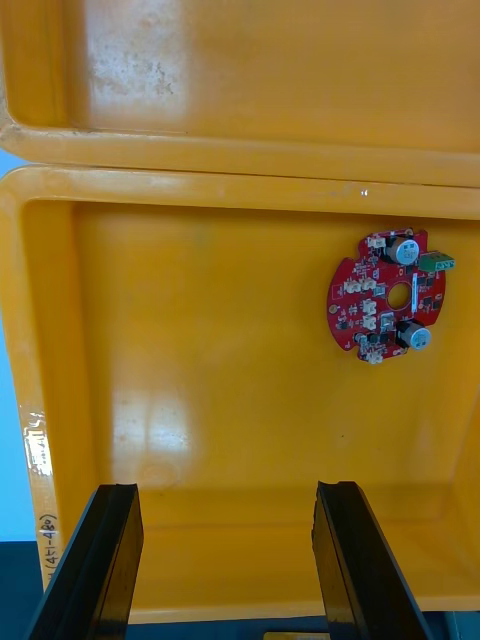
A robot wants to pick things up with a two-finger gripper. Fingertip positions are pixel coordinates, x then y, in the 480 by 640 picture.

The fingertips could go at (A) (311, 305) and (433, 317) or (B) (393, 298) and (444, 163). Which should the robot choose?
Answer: A

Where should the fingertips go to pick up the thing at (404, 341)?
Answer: [[315, 289], [431, 319]]

